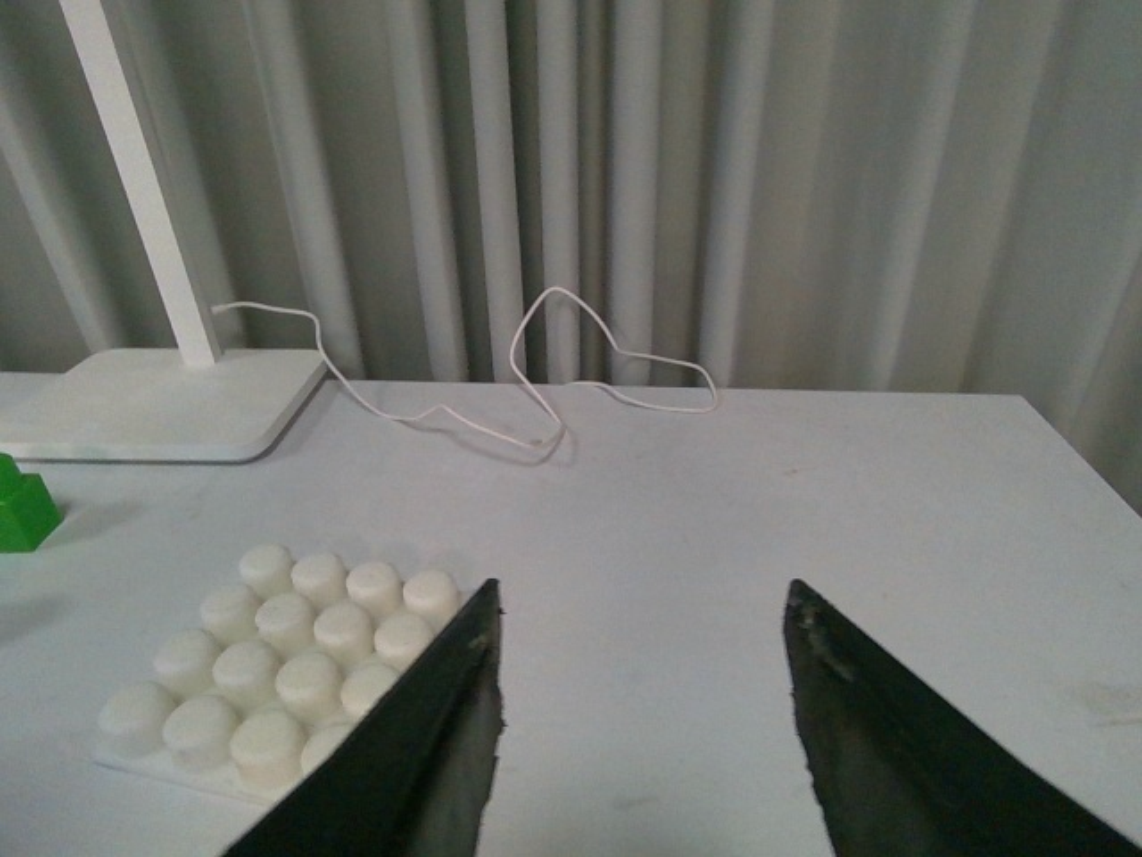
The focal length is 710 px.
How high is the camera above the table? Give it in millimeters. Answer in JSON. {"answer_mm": 269}
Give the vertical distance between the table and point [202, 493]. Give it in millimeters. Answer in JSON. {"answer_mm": 0}
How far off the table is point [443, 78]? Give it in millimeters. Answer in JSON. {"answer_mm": 225}
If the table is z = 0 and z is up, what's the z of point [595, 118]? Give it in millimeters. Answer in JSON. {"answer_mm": 199}
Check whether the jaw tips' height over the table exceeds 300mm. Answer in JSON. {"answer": false}
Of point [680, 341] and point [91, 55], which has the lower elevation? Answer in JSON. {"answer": "point [680, 341]"}
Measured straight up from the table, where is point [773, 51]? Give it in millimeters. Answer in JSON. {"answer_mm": 242}
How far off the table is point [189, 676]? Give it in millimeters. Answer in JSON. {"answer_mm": 21}
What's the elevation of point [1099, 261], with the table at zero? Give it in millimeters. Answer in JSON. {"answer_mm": 105}
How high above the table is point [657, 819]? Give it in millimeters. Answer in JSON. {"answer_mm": 0}
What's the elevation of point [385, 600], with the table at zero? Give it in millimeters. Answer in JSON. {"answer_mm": 20}
